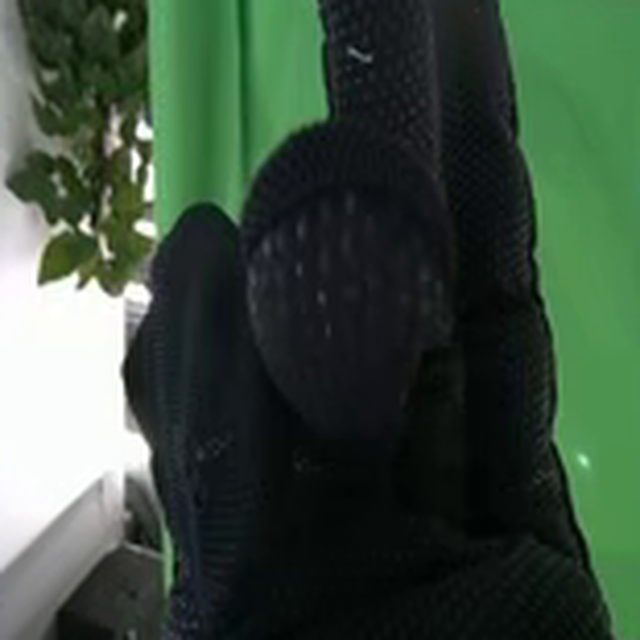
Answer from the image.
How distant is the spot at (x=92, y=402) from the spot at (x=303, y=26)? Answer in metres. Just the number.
2.51

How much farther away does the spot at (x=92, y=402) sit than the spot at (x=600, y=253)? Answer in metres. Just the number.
2.19

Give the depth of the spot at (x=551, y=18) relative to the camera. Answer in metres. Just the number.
0.95

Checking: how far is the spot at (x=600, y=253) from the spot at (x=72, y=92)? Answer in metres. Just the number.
2.57

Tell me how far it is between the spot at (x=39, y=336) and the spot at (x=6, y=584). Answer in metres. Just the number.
0.75

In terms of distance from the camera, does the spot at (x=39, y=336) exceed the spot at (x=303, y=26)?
yes

